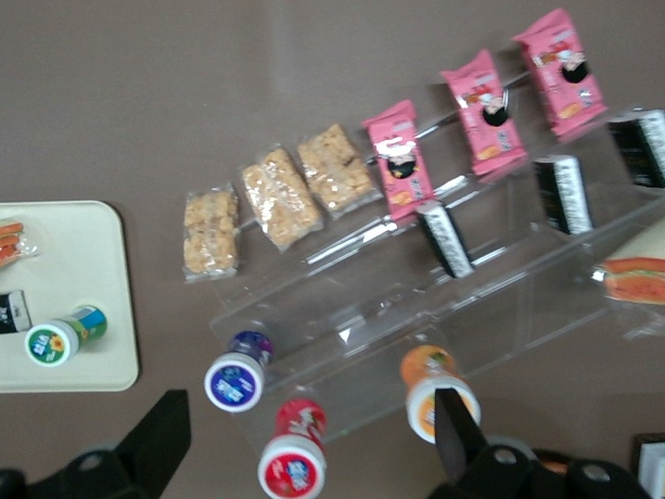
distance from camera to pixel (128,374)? about 589 millimeters
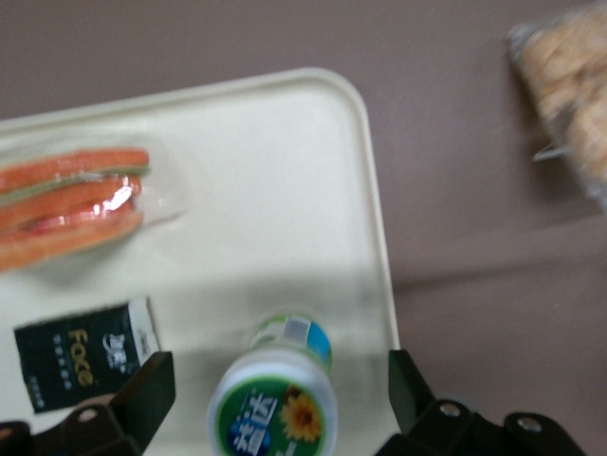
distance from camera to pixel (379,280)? about 224 millimeters
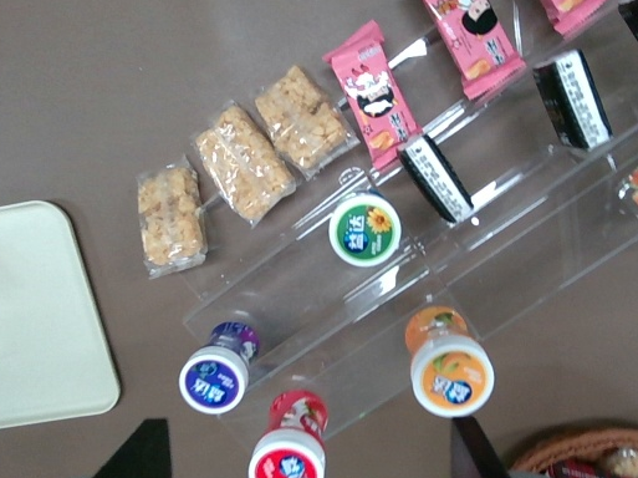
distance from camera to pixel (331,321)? about 535 millimeters
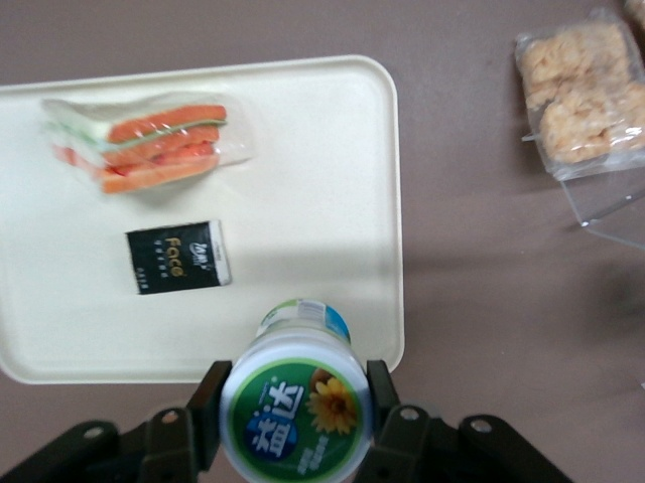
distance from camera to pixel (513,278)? about 321 millimeters
